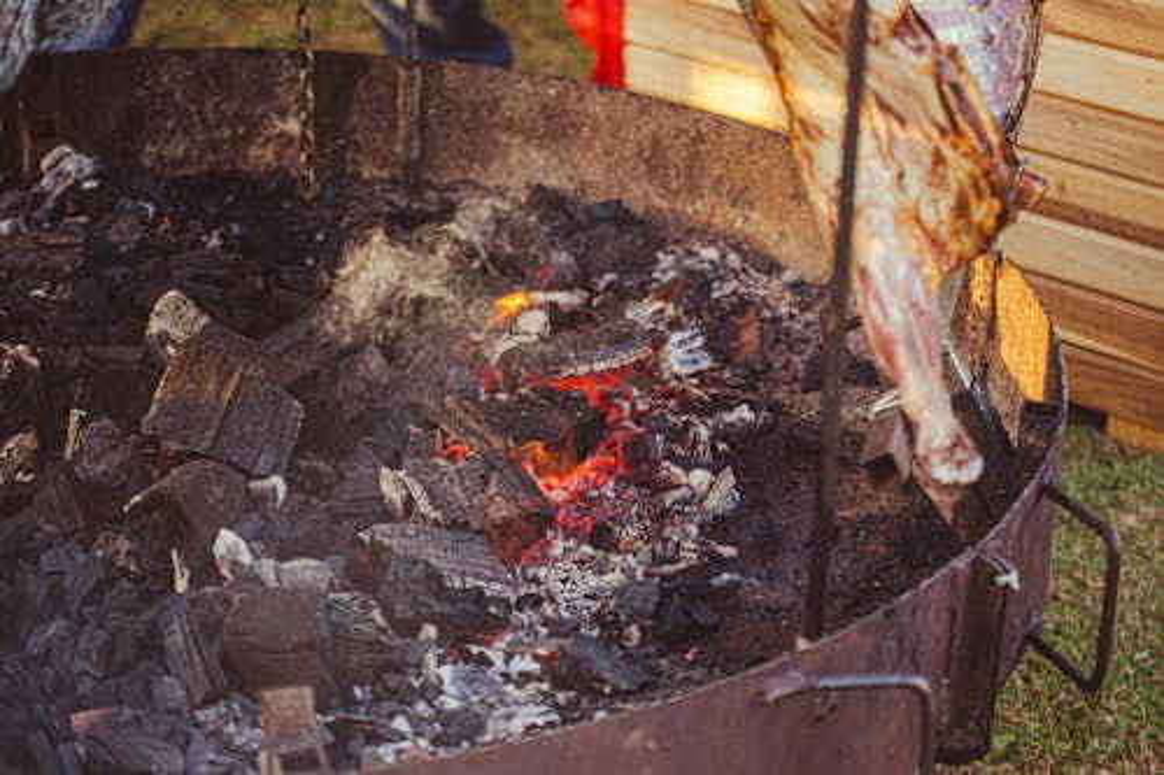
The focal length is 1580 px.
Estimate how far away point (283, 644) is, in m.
2.961
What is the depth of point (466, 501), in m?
3.494
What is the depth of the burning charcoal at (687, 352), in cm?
419.1
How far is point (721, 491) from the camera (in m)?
3.691
